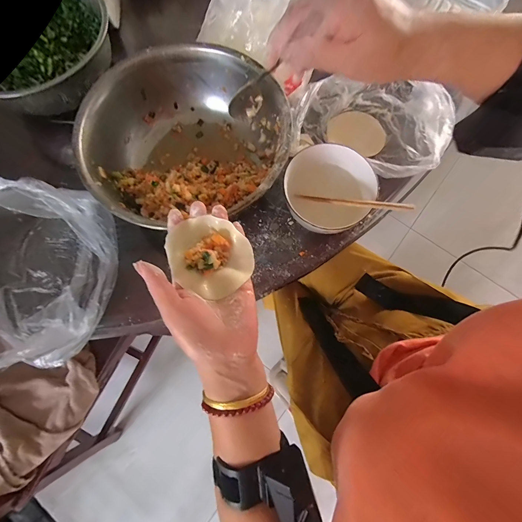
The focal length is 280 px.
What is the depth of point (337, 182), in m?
0.332
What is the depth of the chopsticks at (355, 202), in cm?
33.4
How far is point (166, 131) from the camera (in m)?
0.312
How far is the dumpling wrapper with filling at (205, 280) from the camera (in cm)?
26.9
